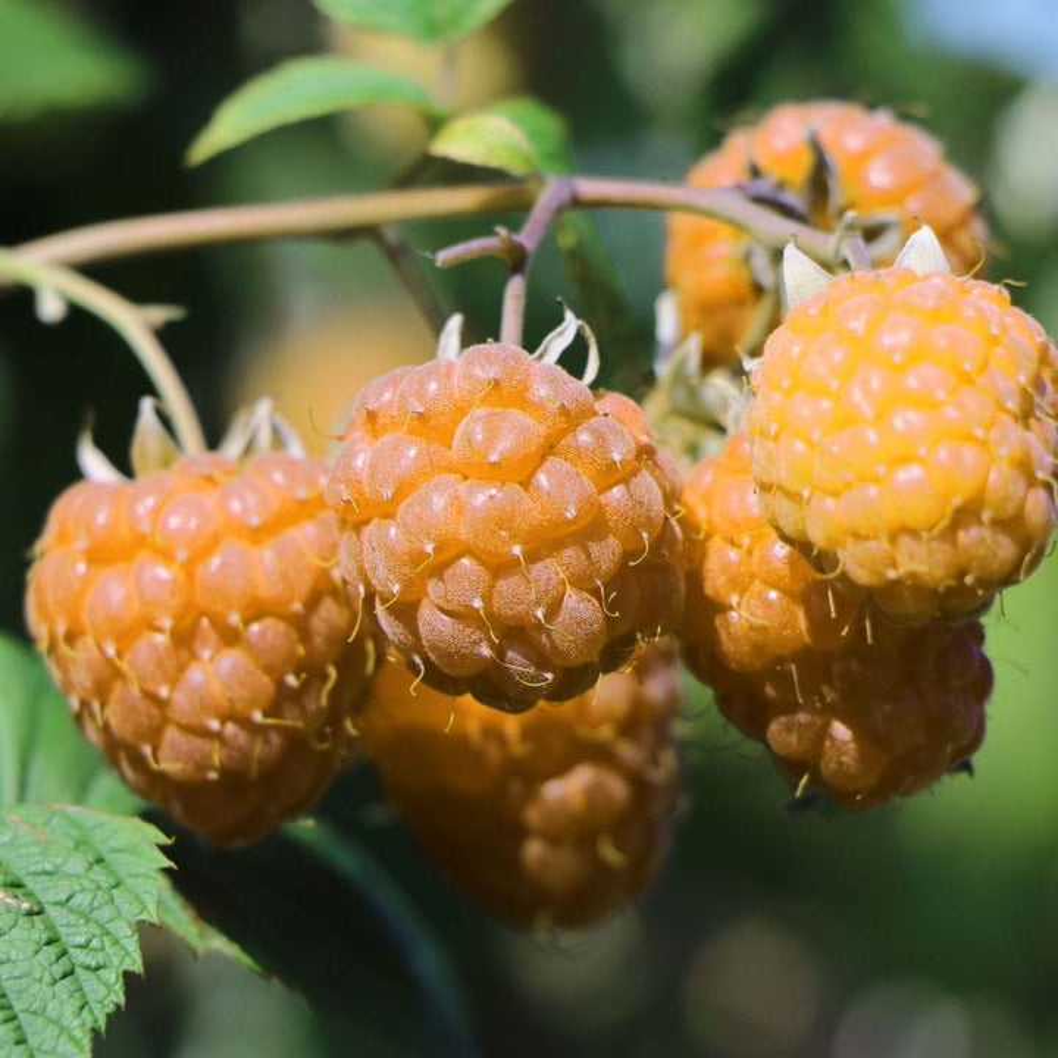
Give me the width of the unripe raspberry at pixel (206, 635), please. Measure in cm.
2.0cm
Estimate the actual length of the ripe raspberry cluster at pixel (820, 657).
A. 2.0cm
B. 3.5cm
A.
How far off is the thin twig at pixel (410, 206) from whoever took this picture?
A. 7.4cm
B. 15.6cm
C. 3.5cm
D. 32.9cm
B.
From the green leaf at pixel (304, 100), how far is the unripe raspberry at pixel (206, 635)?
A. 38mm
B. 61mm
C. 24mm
A.
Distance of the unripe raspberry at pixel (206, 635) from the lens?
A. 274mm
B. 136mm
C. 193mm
B.
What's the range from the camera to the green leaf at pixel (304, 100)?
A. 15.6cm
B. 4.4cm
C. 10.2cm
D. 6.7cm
A.
